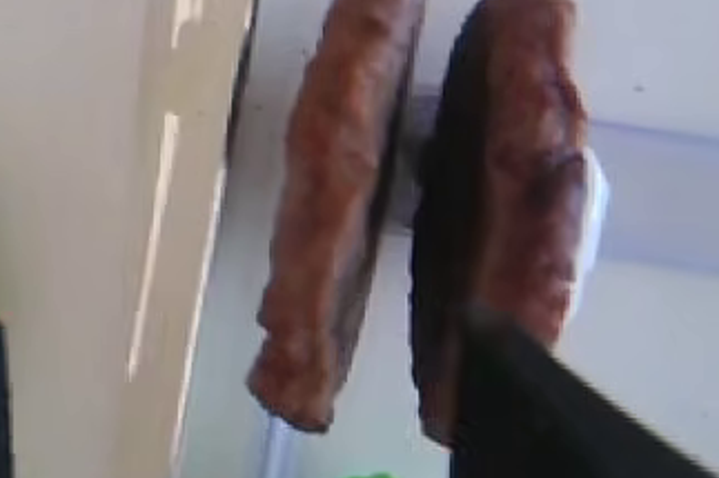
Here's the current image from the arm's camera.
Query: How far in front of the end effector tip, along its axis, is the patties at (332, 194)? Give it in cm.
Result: 5.8 cm.
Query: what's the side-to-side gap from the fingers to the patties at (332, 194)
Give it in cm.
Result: 1.7 cm to the right.
